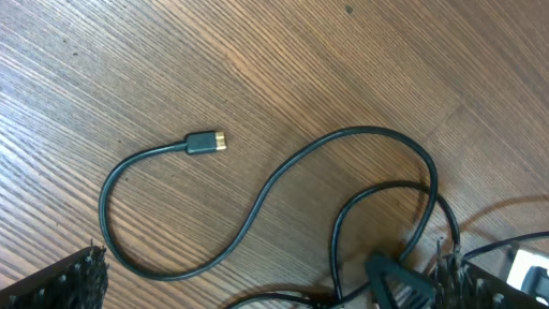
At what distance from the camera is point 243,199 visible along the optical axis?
0.27 meters

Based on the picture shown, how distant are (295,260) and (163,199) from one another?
0.391 feet

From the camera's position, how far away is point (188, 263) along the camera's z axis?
0.904 feet

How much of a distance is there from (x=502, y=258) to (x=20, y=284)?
15.29 inches

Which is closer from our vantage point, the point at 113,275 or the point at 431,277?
the point at 113,275

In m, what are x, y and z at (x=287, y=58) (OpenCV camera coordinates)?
(0.009, -0.067, 0.241)

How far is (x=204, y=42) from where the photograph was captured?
228 millimetres

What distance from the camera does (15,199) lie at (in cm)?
23.7

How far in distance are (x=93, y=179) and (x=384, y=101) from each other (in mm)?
219

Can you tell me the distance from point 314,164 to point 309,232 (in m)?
0.06

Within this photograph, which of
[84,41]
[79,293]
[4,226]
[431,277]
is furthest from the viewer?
[431,277]

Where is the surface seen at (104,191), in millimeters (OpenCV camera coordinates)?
(-119, 26, 244)

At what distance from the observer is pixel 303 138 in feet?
0.86

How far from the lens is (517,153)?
302 millimetres

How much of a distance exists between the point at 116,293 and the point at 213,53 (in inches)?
7.82

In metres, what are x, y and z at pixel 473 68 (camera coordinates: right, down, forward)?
(0.156, -0.068, 0.269)

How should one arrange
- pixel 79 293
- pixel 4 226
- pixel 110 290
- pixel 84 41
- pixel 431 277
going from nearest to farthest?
pixel 79 293 → pixel 84 41 → pixel 4 226 → pixel 110 290 → pixel 431 277

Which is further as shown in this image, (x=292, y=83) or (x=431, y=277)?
(x=431, y=277)

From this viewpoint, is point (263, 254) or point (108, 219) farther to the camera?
point (263, 254)

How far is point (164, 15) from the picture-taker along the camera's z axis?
0.716ft

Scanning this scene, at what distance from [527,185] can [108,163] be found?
0.35 meters

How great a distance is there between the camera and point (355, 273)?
308mm

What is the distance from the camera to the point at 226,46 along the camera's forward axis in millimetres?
231
